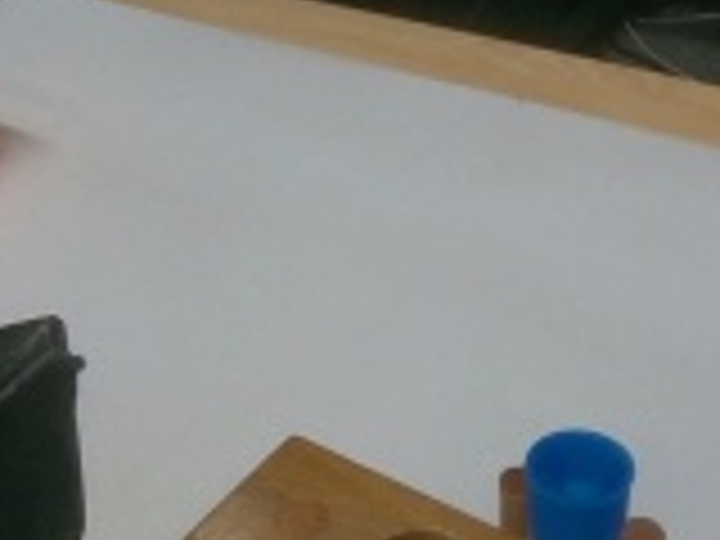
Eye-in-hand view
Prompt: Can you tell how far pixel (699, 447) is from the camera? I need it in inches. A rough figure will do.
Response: About 12 in.

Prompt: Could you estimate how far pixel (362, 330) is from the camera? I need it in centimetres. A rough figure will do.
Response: About 37 cm.

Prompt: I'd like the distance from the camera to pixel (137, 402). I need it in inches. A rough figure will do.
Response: About 14 in.

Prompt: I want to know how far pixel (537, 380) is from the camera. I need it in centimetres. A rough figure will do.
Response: About 34 cm.

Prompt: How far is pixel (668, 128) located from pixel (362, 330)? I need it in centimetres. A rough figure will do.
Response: About 23 cm.

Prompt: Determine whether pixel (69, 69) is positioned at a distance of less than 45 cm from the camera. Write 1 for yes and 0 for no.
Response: 0

